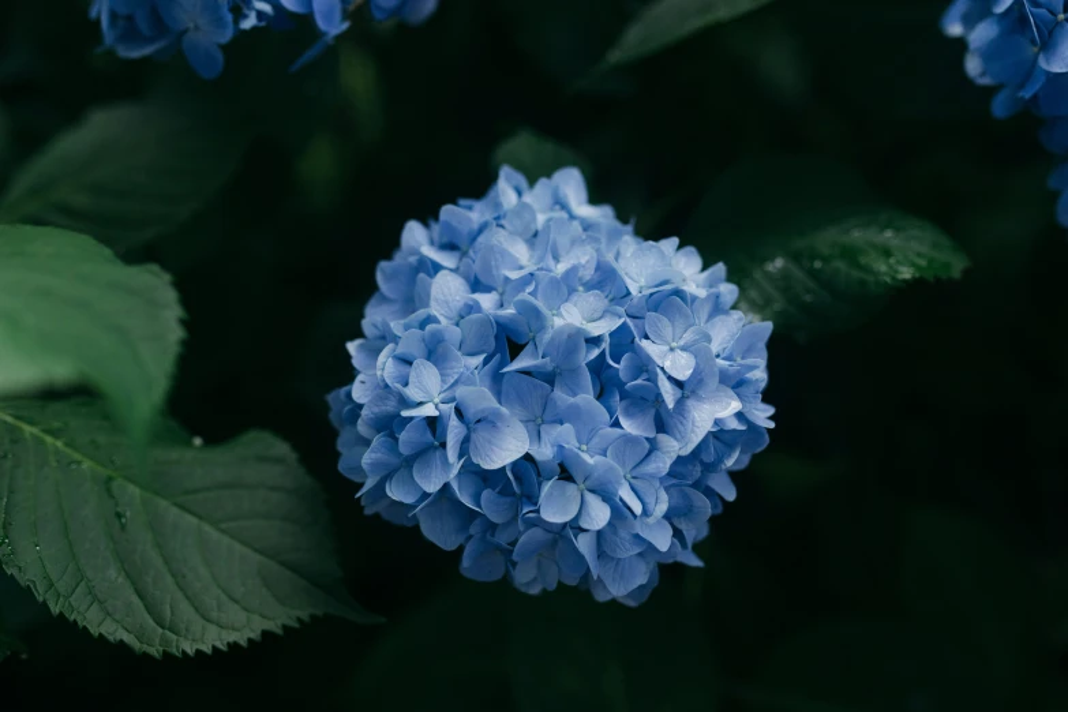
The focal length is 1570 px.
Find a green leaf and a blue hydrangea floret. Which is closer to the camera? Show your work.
Green leaf: at (814, 244), depth ≈ 60.7 cm
Blue hydrangea floret: at (551, 393), depth ≈ 51.5 cm
Depths: 51.5 < 60.7
Closer to the camera: blue hydrangea floret
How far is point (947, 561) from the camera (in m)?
0.758
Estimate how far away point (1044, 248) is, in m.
0.769
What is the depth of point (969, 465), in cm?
80.3
